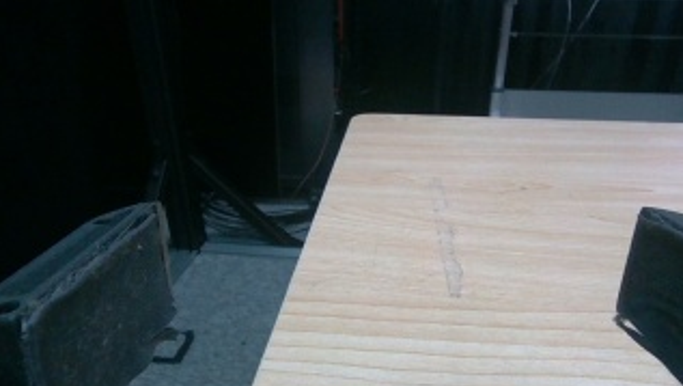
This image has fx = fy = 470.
closer to camera (the surface at (160, 106) vs the surface at (319, 143)): the surface at (160, 106)
sensor-to-surface at (378, 89) distance: 1.24 meters
measured depth of the surface at (240, 152): 1.29 meters
depth of the surface at (238, 74): 1.20 meters
depth reading for the surface at (617, 63): 1.20 meters
